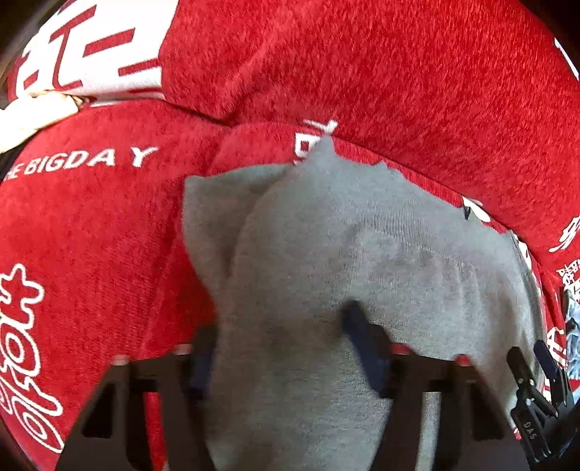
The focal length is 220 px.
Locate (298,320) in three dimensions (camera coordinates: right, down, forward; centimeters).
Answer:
(0.3, 3.8, 11.1)

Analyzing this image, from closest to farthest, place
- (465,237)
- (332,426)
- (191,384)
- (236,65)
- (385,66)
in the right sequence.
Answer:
(191,384) < (332,426) < (385,66) < (236,65) < (465,237)

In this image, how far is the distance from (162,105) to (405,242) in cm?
28.9

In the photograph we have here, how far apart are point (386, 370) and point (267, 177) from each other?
0.491ft

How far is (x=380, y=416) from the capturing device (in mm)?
89

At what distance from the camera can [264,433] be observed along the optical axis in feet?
0.259

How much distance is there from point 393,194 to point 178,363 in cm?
19.4

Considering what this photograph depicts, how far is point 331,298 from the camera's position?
0.120 meters

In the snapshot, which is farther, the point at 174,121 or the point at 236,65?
the point at 174,121

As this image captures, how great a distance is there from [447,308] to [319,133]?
199 millimetres

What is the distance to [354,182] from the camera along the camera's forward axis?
6.55 inches

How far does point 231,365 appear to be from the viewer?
94 millimetres

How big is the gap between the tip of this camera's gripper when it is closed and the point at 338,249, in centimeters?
4.4

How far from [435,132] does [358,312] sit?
18.2 centimetres

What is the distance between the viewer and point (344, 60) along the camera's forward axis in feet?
0.417

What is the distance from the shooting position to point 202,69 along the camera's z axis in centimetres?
14.4

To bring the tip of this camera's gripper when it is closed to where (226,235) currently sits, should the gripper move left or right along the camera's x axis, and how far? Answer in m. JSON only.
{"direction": "left", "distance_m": 0.042}

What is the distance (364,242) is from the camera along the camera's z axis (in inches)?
5.58

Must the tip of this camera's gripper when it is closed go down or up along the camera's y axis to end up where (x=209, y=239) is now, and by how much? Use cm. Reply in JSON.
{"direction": "up", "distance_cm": 4.0}

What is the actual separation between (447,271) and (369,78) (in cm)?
17.2

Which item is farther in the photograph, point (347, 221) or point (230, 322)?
point (347, 221)

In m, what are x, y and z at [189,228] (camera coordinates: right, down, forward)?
(-0.071, -0.013, 0.144)

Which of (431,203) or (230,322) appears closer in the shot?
(230,322)

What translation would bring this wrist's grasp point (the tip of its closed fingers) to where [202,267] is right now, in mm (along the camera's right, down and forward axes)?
(-57, -21, 5)

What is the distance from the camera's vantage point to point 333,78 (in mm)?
145

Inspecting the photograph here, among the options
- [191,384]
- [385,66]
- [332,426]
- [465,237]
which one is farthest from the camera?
[465,237]

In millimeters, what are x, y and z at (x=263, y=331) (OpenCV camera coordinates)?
(-14, 42, 105)
